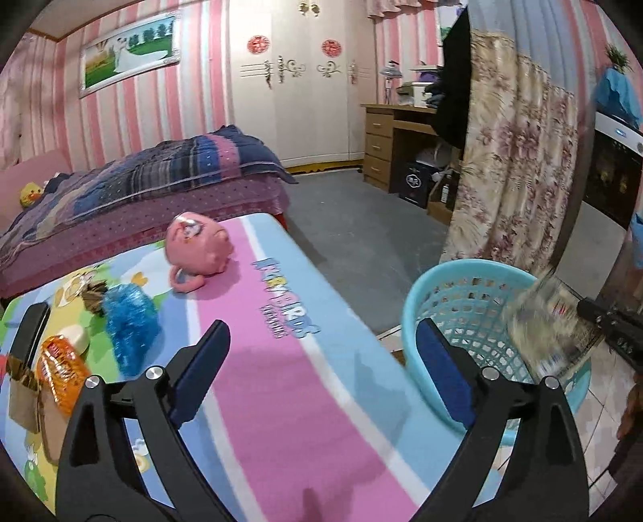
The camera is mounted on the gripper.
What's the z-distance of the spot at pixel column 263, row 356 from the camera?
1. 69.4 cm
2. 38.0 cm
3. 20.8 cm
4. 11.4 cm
3
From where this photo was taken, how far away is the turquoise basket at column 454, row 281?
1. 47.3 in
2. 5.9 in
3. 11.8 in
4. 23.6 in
3
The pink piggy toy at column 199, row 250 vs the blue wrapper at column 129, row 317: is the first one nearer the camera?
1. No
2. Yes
1
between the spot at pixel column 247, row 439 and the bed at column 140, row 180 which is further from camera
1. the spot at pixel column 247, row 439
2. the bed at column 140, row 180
2
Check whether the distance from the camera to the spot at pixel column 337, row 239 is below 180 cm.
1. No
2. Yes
2
